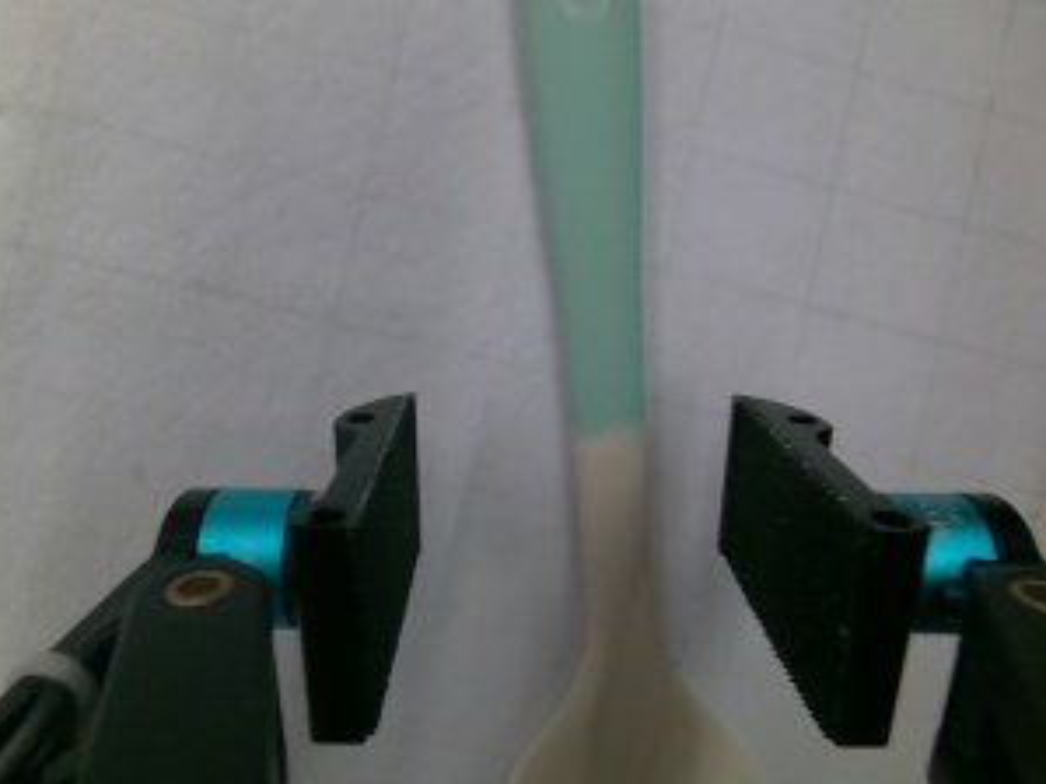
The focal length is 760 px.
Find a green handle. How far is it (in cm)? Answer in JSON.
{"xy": [575, 131], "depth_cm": 11.8}
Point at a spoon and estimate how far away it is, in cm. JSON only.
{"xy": [631, 771], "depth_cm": 12.1}
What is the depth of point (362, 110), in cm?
11.6
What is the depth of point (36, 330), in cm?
11.3
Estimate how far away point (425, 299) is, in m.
0.12
